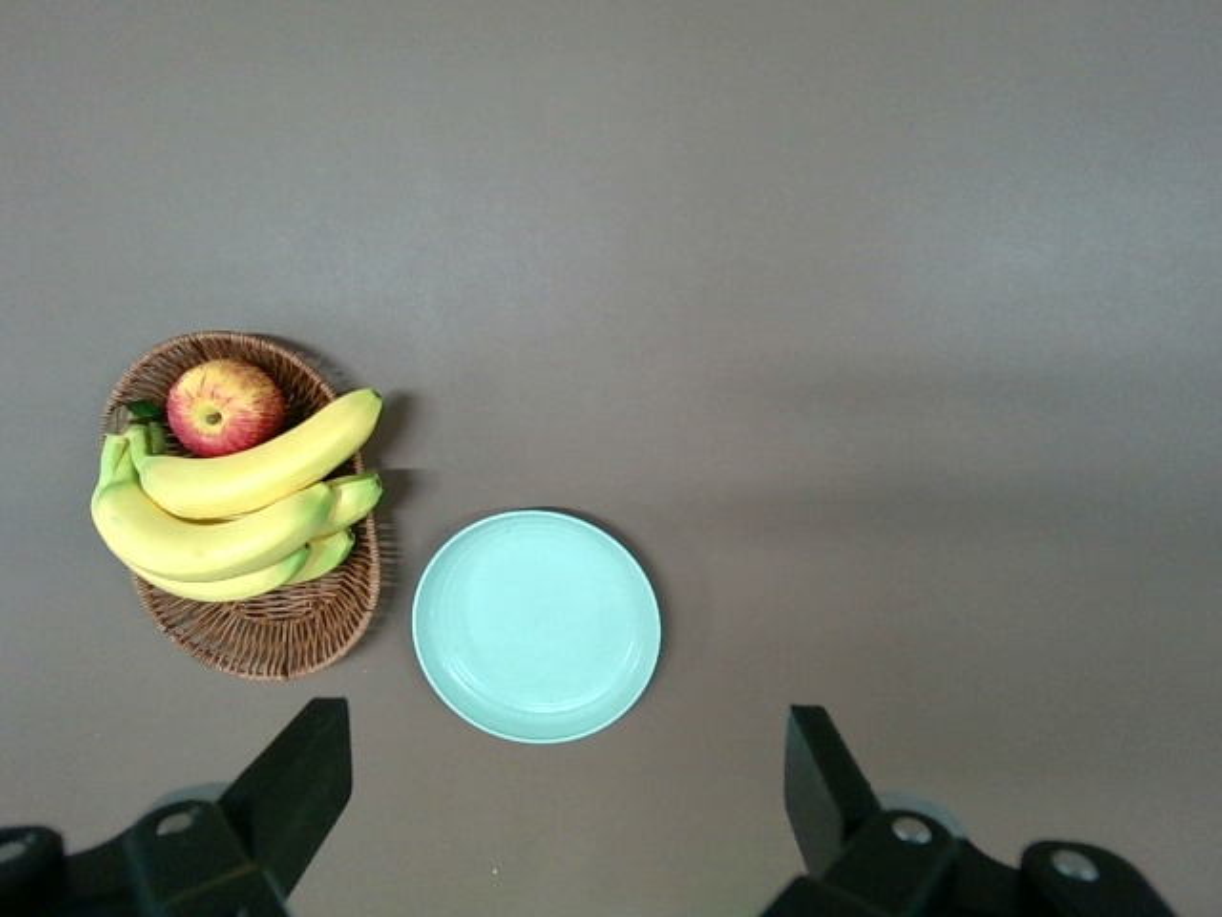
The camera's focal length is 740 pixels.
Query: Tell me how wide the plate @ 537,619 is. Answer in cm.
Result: 19.8 centimeters.
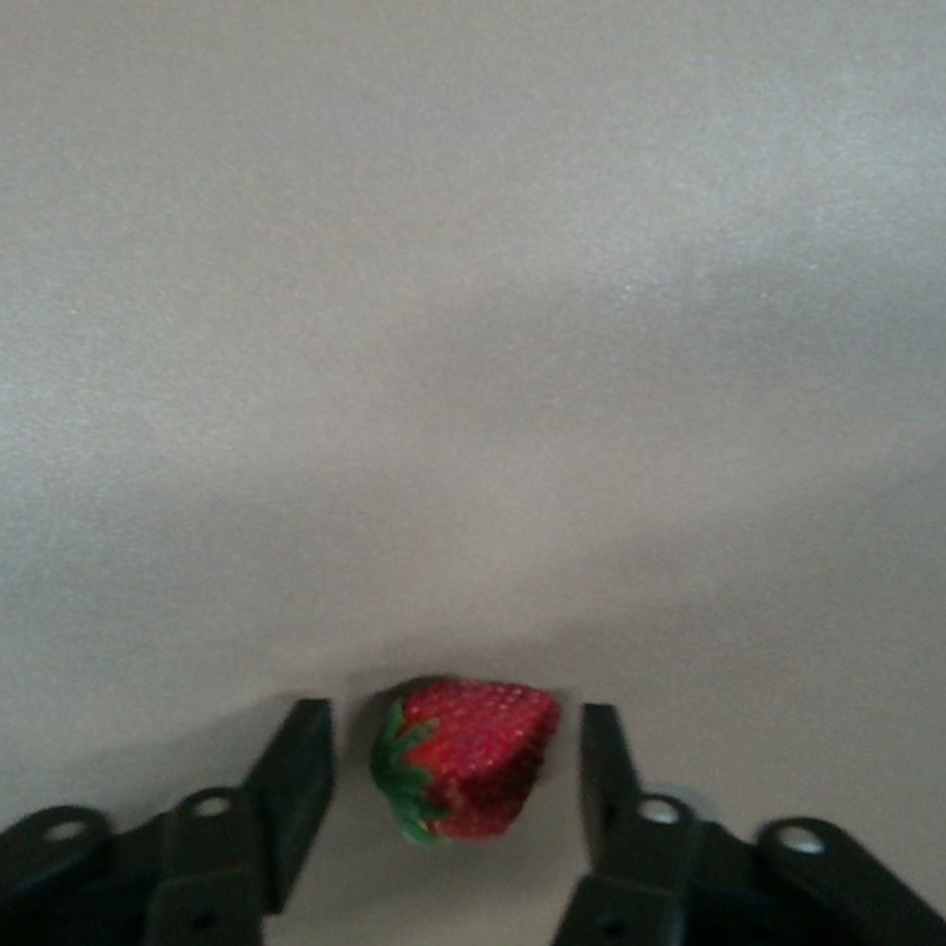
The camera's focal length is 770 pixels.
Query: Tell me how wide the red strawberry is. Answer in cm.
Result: 3.1 centimeters.
